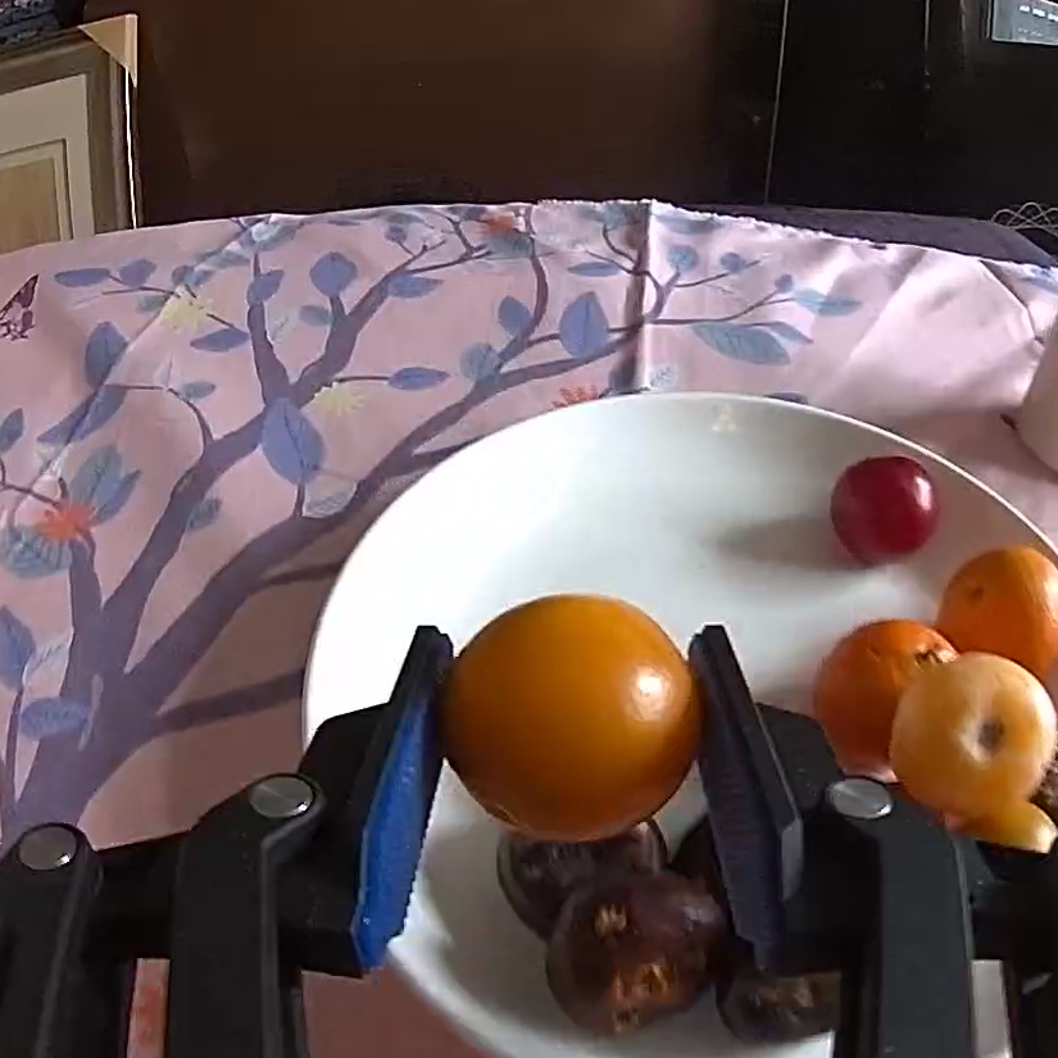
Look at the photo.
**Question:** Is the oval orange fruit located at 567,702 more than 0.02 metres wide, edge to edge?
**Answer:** Yes

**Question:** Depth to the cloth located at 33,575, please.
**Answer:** 0.253 metres

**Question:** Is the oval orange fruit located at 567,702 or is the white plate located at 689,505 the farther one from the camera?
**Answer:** The white plate

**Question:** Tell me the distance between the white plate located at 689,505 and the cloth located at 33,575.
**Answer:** 0.257 metres

